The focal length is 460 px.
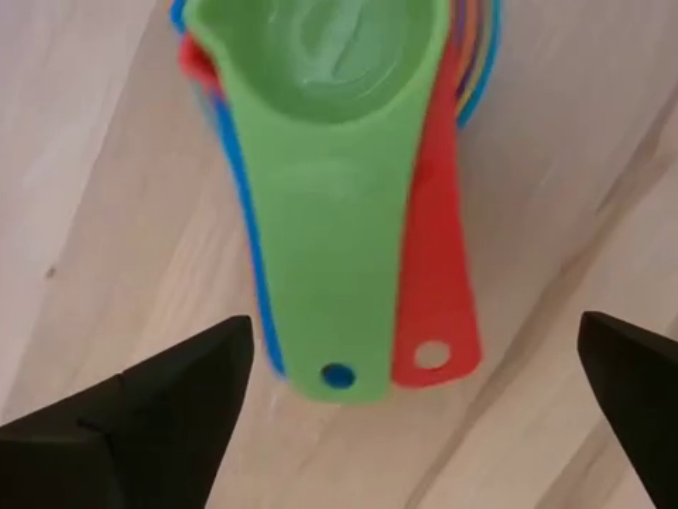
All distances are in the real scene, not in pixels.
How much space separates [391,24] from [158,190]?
12.6 cm

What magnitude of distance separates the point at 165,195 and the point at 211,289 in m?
0.043

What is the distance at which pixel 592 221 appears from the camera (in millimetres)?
163

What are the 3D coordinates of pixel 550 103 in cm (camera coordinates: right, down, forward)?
(7.6, -5.4, 15.9)

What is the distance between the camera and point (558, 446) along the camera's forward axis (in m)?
0.179

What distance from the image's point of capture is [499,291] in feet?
0.572

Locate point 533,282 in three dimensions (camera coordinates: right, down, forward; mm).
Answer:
(75, 11, 171)

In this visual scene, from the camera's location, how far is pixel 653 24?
0.148 m

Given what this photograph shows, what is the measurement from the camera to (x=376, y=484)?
0.199 metres

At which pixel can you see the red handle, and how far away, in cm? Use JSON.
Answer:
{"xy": [434, 284], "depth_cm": 11.7}

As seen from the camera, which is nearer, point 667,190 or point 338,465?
point 667,190

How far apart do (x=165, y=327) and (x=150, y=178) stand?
0.064 m

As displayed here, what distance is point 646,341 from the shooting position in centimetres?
8.2

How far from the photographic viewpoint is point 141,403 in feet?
0.220

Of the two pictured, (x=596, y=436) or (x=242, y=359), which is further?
(x=596, y=436)

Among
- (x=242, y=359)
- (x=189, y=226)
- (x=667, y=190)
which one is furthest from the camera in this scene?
(x=189, y=226)

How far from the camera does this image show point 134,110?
194mm

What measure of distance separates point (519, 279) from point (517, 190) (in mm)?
34

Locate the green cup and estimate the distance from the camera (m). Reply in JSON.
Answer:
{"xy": [334, 170], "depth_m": 0.110}
